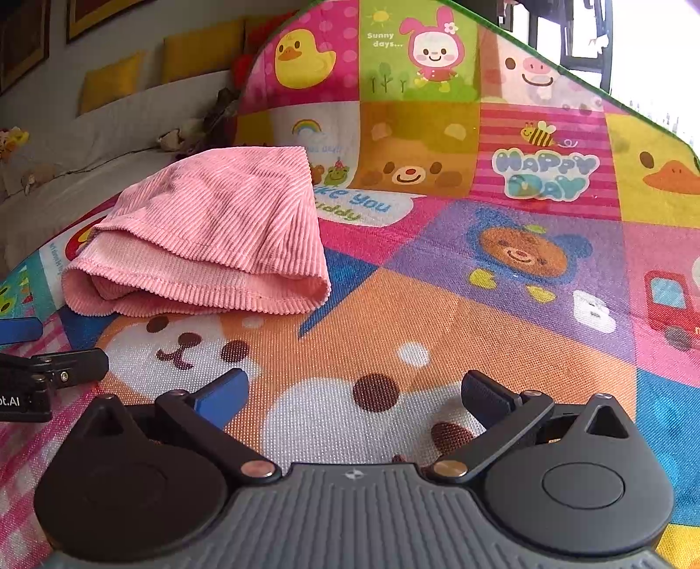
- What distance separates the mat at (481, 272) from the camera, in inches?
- Approximately 9.3 in
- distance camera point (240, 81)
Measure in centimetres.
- Approximately 91.0 cm
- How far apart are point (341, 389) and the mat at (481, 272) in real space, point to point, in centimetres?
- Approximately 14.5 cm
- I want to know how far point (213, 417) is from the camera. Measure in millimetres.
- Approximately 102 mm
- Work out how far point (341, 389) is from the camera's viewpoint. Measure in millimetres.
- Approximately 156 mm
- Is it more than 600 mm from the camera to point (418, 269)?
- No
